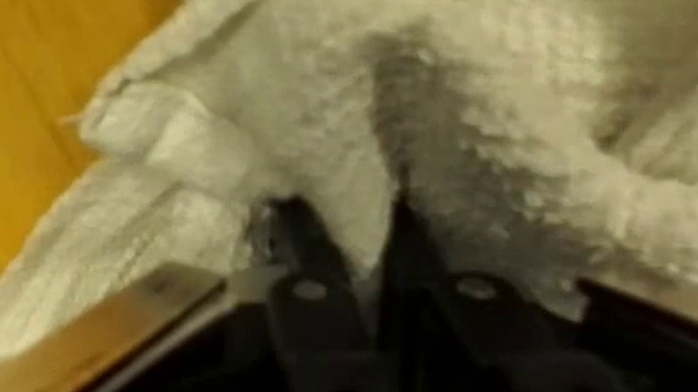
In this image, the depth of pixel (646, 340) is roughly 12.3 cm.
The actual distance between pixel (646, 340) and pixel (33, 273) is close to 9.8 cm.
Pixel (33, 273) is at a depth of 16.0 cm.
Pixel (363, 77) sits 14.1 cm from the camera.
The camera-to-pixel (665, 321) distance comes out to 12.3 cm.
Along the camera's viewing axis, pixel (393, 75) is 14.2 cm out.
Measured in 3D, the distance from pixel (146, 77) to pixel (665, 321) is 8.2 cm.
